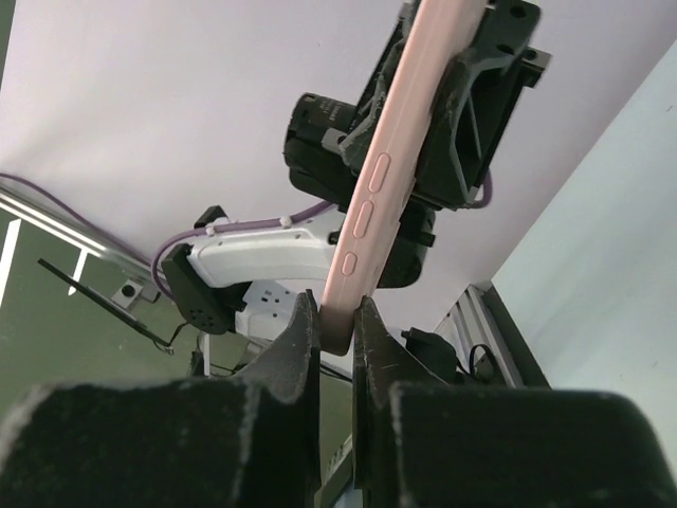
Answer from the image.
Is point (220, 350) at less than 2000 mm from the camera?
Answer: yes
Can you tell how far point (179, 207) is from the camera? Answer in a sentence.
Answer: The estimated depth of point (179, 207) from the camera is 30.5 in.
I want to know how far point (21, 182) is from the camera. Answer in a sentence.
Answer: The camera is separated from point (21, 182) by 30.6 in.
